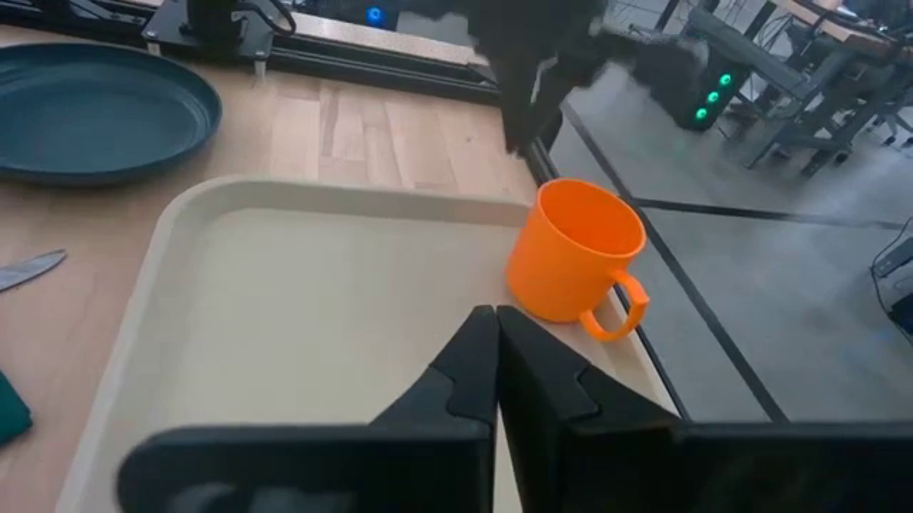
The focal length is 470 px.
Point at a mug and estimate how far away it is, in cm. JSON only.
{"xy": [575, 282], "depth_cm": 33.8}
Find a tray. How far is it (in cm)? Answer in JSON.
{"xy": [311, 284], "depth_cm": 34.4}
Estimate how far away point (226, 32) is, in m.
0.511
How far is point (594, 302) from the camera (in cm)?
35.4
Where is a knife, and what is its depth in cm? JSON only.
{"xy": [23, 271], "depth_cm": 29.0}
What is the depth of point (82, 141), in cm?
37.4
